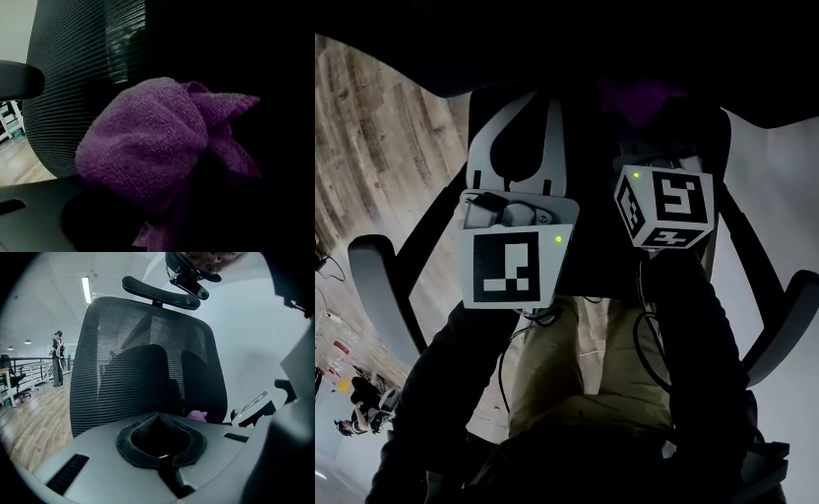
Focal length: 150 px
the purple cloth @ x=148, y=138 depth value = 7.8 cm
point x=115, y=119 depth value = 8.2 cm
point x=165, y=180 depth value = 8.0 cm
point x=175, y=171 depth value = 8.1 cm
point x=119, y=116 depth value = 8.2 cm
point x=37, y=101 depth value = 21.4 cm
